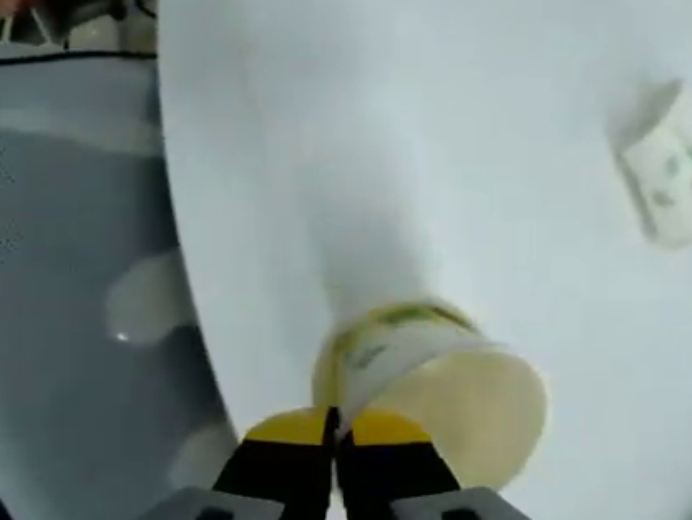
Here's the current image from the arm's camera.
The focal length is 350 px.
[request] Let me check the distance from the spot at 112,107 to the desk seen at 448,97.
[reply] about 25.0 cm
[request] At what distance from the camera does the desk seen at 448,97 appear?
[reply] about 20.8 cm
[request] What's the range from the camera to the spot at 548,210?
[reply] about 20.9 cm
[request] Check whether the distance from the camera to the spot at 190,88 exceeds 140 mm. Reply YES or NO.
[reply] YES
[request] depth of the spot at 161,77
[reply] about 21.6 cm
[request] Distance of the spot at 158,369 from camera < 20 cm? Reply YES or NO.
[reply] NO
